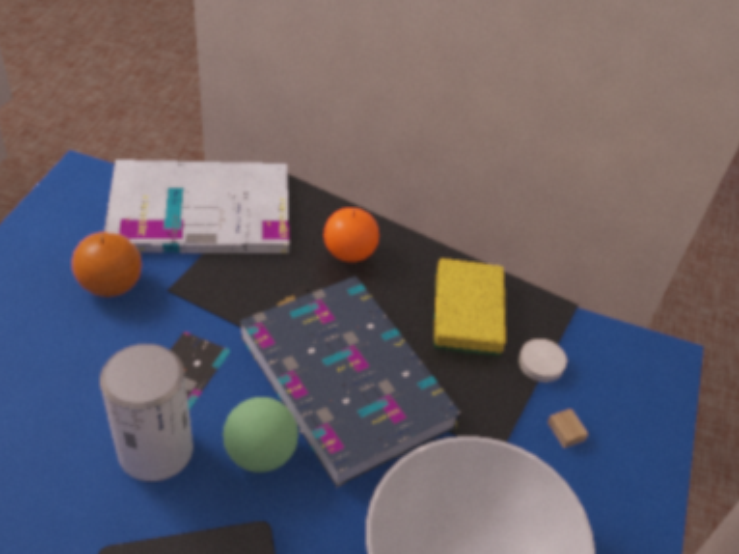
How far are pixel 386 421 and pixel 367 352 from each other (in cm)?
8.3

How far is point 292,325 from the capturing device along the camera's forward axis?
899 mm

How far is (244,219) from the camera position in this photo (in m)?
1.012

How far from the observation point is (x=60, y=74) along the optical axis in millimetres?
2545

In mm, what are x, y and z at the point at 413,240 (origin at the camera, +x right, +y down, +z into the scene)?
(52, -43, 1033)

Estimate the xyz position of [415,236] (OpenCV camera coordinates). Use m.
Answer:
(0.054, -0.047, 1.038)

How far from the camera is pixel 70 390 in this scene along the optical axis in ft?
2.817

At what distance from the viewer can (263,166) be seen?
1074 millimetres

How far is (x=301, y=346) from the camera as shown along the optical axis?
2.893 feet

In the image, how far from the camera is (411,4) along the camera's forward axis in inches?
47.24

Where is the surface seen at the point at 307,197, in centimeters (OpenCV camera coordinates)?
(-7.3, -9.4, 106.6)

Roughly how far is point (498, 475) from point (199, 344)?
13.00 inches

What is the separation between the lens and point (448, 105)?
4.234ft

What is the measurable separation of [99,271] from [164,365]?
0.203m

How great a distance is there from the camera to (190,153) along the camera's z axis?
2.369 metres
